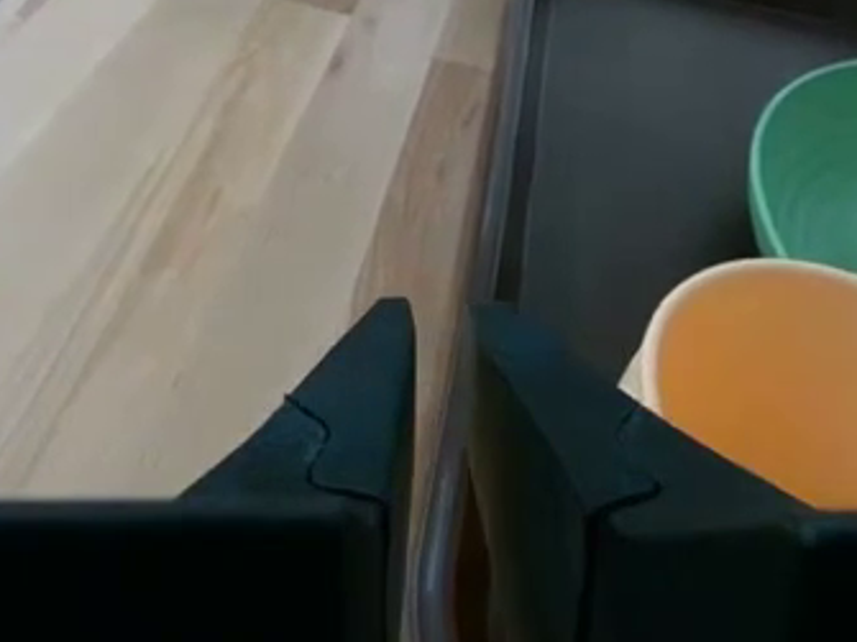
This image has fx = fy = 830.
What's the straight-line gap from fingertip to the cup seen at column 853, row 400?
about 12.6 cm
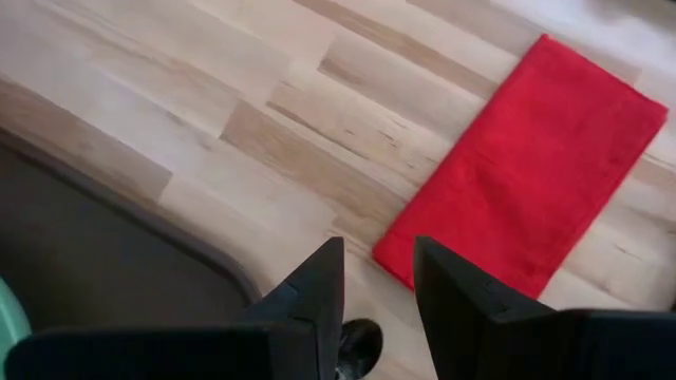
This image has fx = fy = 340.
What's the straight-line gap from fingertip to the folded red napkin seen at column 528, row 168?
about 20.2 cm
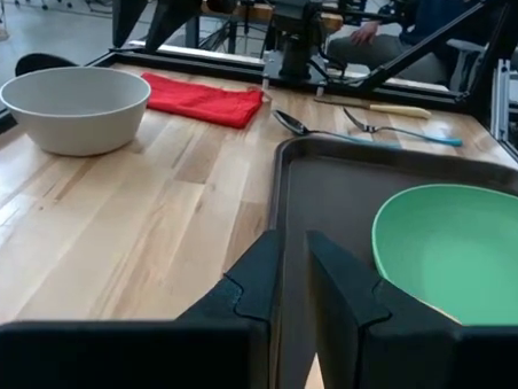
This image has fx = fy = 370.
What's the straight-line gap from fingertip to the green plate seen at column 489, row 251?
about 35.2 cm
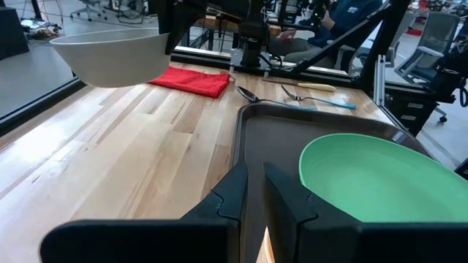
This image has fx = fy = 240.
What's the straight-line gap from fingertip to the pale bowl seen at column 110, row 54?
about 26.9 cm
